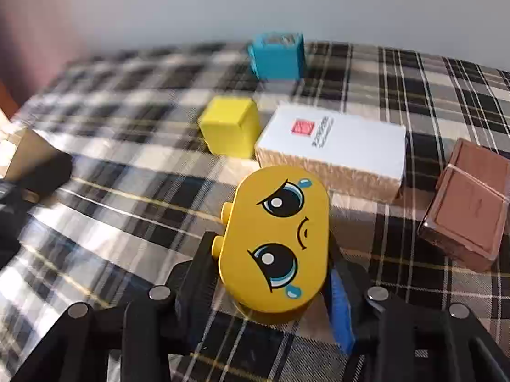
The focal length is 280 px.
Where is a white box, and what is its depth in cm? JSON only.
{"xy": [334, 149], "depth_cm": 14.3}
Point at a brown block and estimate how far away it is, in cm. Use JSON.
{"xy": [467, 207], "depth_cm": 11.4}
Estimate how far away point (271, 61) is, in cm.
23.9
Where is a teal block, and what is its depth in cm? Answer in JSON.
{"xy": [276, 55], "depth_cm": 23.3}
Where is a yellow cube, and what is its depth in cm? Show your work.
Position in the image: (229, 131)
Endpoints: (227, 157), (231, 95)
Size in pixels = sqrt((231 - 227)^2 + (157 - 95)^2) = 62 px
Physical size ≈ 4.1 cm
Distance = focal length * physical size / size in pixels = 280 * 4.1 / 62 = 18.5 cm
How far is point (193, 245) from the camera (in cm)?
14.1
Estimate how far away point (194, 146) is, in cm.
19.5
